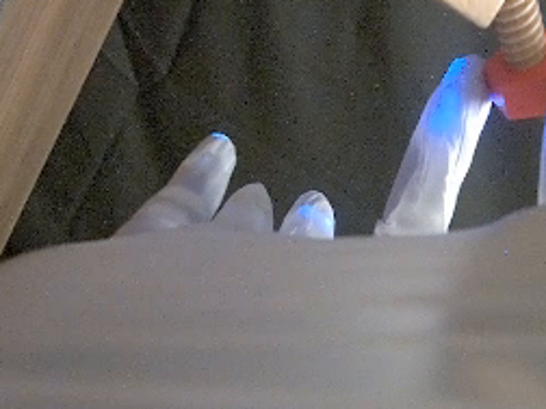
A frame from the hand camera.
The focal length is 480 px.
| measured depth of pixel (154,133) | 0.52 m. |
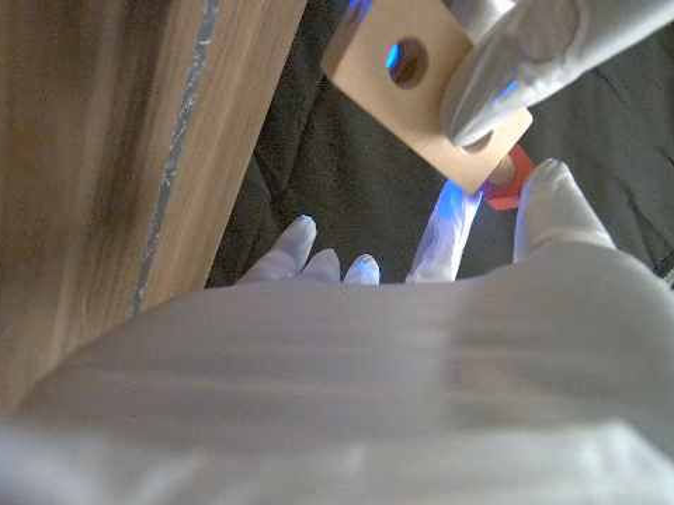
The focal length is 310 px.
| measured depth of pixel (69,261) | 0.17 m. |
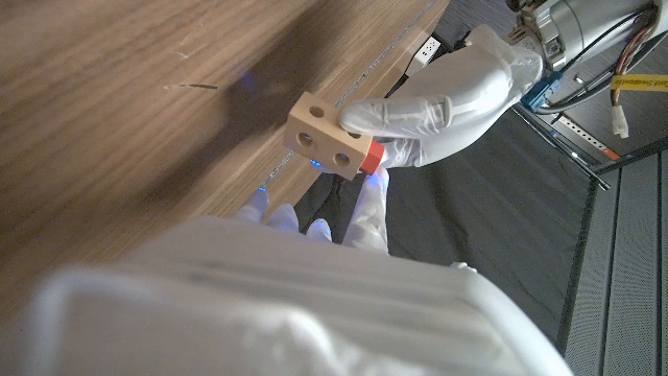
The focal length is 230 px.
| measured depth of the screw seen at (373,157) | 0.18 m. |
